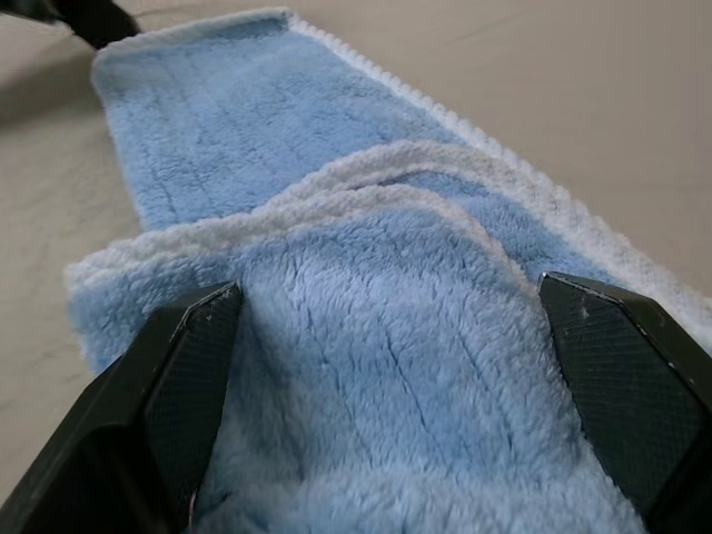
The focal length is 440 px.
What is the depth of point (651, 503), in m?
0.064
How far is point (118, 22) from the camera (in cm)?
21.5
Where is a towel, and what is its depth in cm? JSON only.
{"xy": [398, 399], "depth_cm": 8.4}
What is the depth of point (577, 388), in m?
0.081
